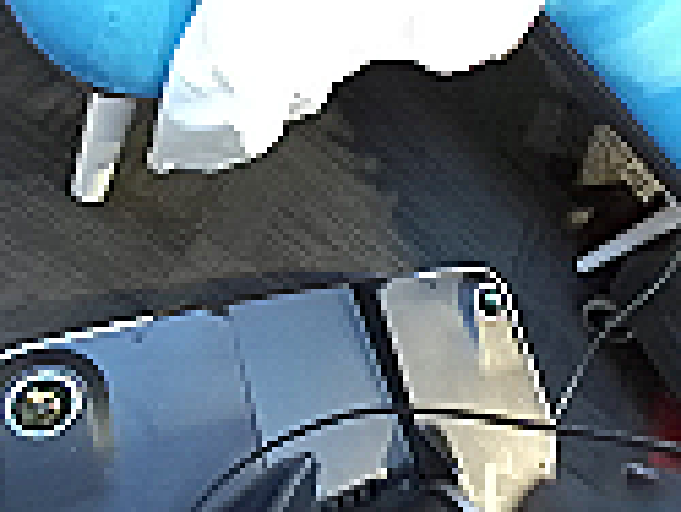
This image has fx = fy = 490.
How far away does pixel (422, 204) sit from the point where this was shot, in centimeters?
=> Estimated at 102.7 cm.
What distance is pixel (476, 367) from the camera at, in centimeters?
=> Pixel (476, 367) sits about 65.0 cm away.
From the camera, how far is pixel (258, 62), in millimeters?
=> Close to 367 mm.
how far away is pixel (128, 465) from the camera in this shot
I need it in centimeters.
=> Around 43.9 cm.
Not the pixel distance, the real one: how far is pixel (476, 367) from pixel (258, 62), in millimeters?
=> Looks like 476 mm.
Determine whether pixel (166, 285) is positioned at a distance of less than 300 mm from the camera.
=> no
